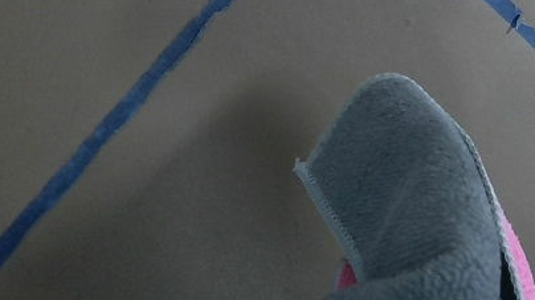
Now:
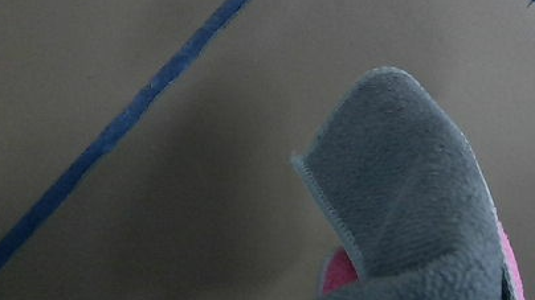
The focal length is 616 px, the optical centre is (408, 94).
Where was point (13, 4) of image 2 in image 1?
out of view
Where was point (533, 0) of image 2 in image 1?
[512, 26]
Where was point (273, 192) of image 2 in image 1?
[235, 243]
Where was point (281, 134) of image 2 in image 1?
[240, 181]
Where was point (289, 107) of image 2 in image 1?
[248, 152]
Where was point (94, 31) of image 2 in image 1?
[31, 79]
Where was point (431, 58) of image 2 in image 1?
hidden
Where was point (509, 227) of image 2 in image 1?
hidden
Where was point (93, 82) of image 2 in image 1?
[32, 134]
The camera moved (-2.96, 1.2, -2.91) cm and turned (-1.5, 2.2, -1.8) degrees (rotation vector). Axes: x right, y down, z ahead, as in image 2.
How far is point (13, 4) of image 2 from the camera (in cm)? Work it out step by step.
Same point in image 1: out of view, so can't triangulate
Depth by eye ≈ 30.1 cm
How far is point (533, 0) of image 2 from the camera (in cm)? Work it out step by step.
Same point in image 1: (512, 26)
Lens distortion: small
Corrected for the turn = (512, 26) rotated by (1.5, -2.2, 1.8) degrees = (490, 13)
Shift in x = 490 - 533 = -43 px
Pixels from centre = 490 - 408 = 82 px
Depth = (focal length * move right - pixels from centre * move ahead) / shift = (616 * (-2.96) - 82 * (-2.91)) / (-43) = (-1823.36 - (-238.62)) / (-43) = -1584.74 / (-43) = 36.9 cm
